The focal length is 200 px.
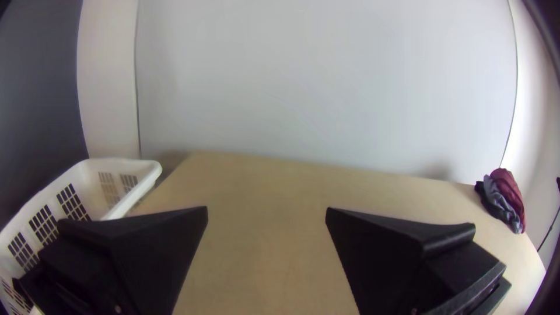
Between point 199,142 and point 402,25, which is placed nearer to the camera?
point 402,25

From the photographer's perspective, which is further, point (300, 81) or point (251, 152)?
point (251, 152)

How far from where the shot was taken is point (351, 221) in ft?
0.264

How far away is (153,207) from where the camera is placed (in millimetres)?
331

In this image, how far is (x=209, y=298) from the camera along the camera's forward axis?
19.6 centimetres

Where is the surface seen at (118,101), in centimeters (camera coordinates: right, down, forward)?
(-65.6, -26.9, 69.4)

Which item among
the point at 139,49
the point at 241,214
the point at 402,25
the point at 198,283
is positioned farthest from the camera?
the point at 139,49

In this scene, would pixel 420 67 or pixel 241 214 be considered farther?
pixel 420 67

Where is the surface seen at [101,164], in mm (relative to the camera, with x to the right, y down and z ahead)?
(-504, 10, 465)

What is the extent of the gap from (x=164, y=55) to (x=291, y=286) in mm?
765

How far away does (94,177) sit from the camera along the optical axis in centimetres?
47.8

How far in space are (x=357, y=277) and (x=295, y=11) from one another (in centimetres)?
64.4

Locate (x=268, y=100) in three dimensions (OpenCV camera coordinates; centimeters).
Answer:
(0.9, -19.1, 61.3)

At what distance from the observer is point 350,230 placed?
0.264 feet

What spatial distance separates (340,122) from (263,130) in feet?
0.835

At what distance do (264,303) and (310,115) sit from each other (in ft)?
1.778

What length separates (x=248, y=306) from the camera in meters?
0.192

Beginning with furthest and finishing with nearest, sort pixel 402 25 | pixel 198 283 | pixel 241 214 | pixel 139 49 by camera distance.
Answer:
pixel 139 49
pixel 402 25
pixel 241 214
pixel 198 283

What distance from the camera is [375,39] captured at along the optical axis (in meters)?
0.471

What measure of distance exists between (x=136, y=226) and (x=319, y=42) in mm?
625

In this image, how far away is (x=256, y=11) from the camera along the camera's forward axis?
489 mm

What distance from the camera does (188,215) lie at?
83mm

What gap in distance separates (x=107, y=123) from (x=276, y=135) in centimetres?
83.6
